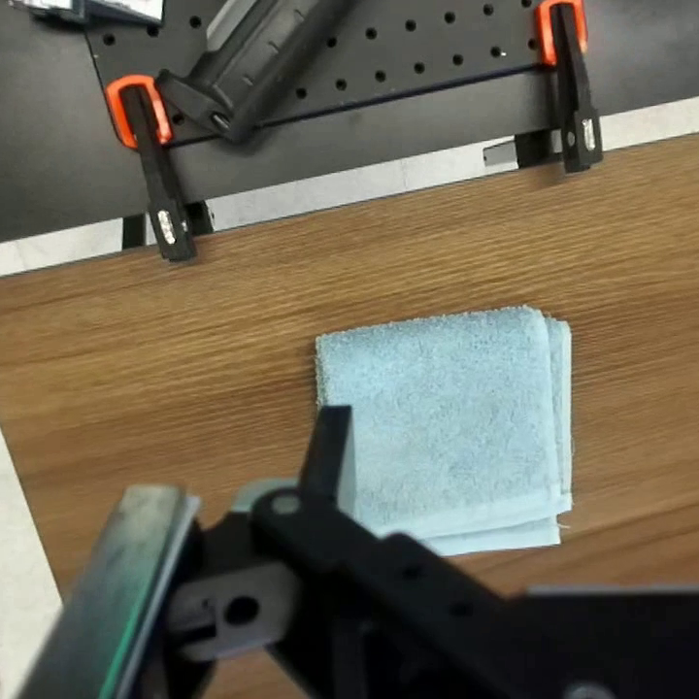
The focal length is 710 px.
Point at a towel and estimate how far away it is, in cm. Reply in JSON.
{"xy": [452, 427], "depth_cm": 51.6}
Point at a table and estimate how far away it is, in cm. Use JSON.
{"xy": [685, 290], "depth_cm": 52.6}
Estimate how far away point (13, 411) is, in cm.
47.1
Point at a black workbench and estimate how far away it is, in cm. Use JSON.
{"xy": [393, 127], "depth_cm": 46.6}
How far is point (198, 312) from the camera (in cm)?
47.7
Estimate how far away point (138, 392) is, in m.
0.48
